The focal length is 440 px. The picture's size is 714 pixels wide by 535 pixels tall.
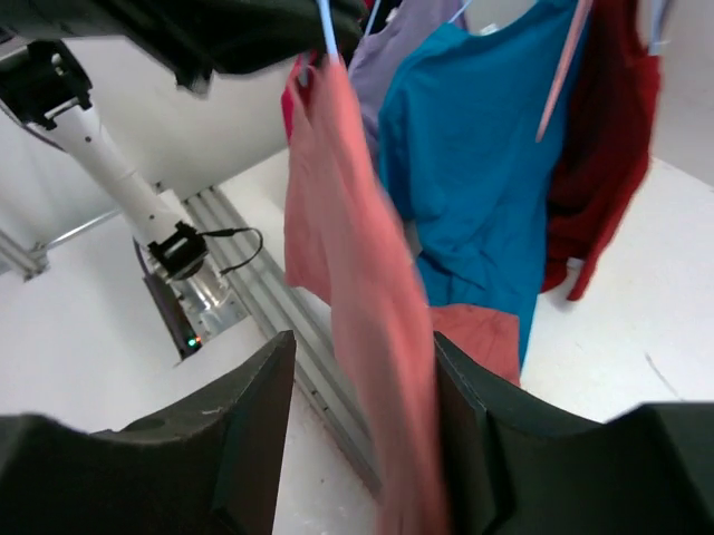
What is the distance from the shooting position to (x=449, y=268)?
67.9cm

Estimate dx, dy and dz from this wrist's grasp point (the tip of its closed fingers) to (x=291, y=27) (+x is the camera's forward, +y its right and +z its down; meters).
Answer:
(0.080, -0.035, -0.151)

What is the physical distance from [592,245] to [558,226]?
0.106m

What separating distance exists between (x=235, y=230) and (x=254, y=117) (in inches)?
12.07

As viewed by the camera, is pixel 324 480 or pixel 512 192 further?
pixel 512 192

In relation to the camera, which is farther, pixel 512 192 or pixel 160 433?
pixel 512 192

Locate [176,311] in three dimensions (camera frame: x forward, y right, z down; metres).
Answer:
(0.730, -0.310, 0.069)

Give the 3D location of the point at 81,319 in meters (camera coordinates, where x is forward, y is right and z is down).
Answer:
(0.755, -0.487, 0.085)

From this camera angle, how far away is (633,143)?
49.7 centimetres

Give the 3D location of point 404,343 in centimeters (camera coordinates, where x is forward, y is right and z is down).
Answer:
(12.5, 1.2, 2.1)

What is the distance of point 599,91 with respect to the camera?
640mm

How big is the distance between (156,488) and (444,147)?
642 millimetres

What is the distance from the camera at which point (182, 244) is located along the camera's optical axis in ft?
2.059

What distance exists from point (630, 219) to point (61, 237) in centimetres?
107.7

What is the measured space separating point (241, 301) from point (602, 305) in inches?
22.69

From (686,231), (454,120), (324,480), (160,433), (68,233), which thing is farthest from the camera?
(68,233)

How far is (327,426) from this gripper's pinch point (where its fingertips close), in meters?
0.495

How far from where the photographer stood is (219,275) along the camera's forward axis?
74.2 cm

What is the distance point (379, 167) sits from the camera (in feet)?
1.988

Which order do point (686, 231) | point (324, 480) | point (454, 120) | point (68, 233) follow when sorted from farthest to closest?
point (68, 233), point (686, 231), point (454, 120), point (324, 480)

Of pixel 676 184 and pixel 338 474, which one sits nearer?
pixel 338 474

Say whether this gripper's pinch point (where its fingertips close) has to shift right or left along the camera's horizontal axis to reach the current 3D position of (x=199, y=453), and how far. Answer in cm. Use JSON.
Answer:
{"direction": "left", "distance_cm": 2.1}

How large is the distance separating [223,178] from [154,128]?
18.1cm

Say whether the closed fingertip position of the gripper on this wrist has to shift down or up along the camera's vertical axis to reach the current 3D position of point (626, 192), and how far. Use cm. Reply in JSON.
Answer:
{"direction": "up", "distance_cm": 11.4}

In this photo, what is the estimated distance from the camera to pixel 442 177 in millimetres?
673

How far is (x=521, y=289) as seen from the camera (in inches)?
26.29

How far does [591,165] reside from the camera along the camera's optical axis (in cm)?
60.6
